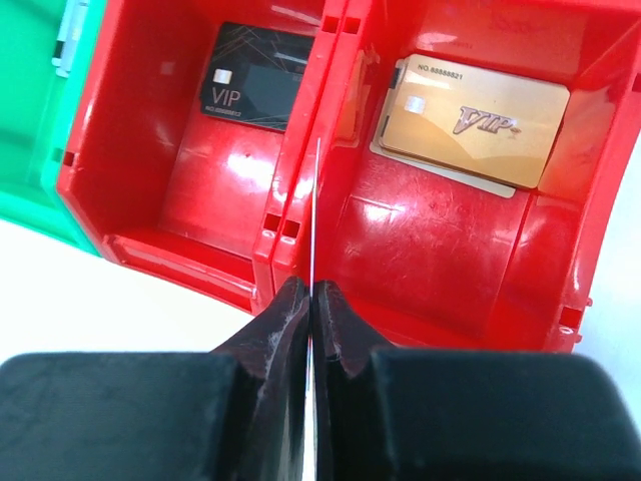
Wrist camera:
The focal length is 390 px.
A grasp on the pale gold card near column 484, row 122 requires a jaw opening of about 5 cm.
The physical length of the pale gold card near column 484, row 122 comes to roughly 8 cm.
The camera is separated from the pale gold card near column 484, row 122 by 21 cm.
